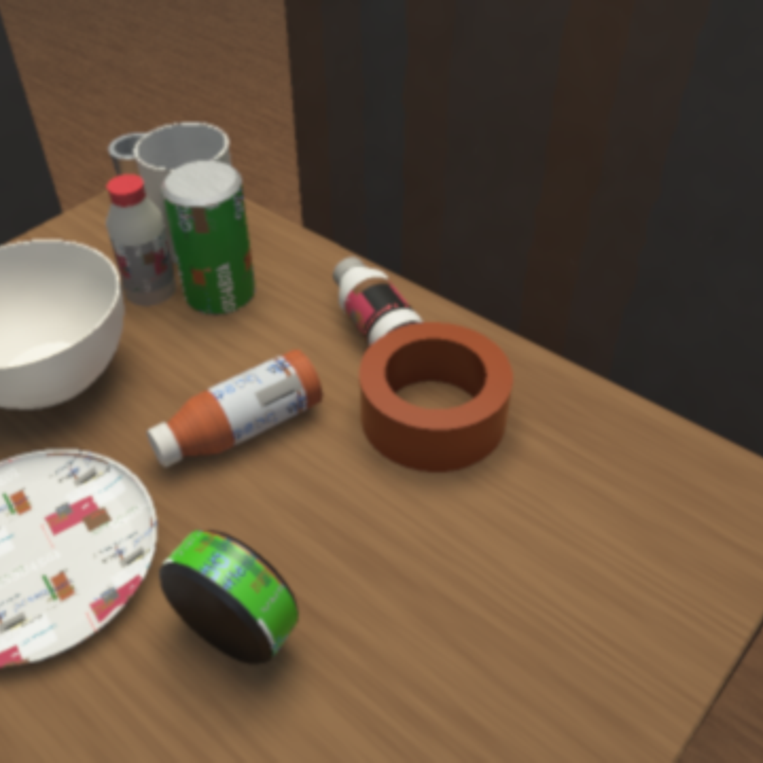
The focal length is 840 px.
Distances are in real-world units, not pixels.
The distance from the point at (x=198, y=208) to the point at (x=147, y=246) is 8 cm.
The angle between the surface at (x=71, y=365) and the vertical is 8°.
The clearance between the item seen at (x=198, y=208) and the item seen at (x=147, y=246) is 1 cm.
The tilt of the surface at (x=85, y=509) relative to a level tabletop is 0°.
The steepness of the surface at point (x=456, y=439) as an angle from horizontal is 90°.
